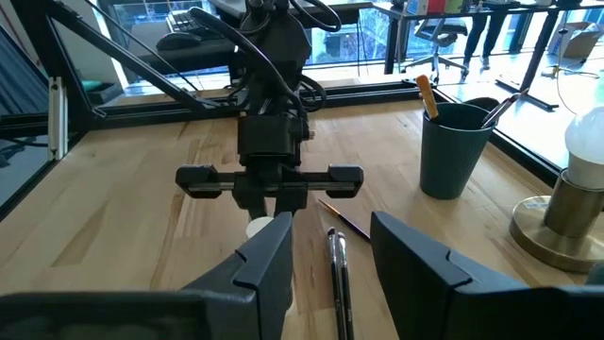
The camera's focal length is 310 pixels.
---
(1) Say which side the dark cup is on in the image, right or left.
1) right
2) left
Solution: 1)
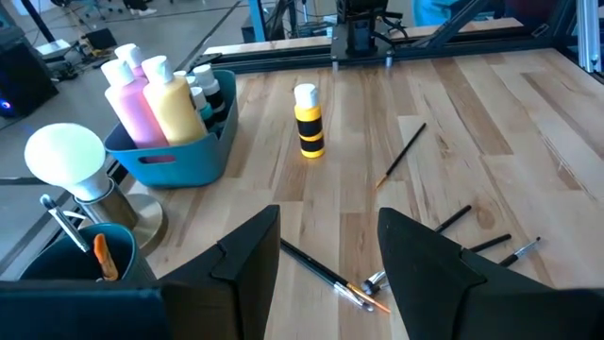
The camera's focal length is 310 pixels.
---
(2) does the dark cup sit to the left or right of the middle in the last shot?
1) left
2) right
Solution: 1)
